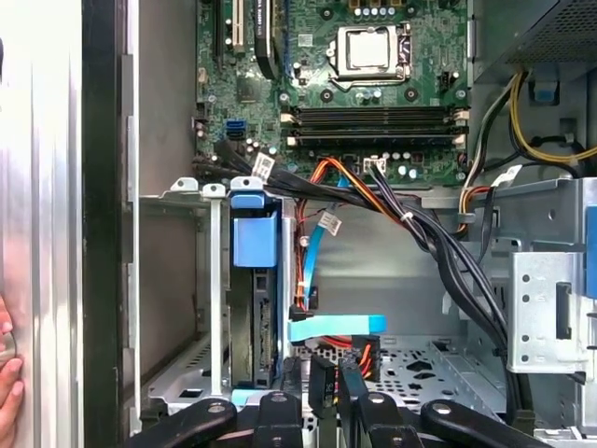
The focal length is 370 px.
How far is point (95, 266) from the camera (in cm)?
18.5
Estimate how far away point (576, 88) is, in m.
0.327
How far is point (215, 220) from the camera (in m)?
0.201
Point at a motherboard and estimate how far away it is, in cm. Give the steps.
Location: (357, 81)
Edge pixels: (197, 93), (467, 93)
Size in pixels = 467 − 197 = 270 px
True size ≈ 24.3 cm
Distance = focal length × true size ÷ size in pixels = 370 × 24.3 ÷ 270 = 33.3 cm
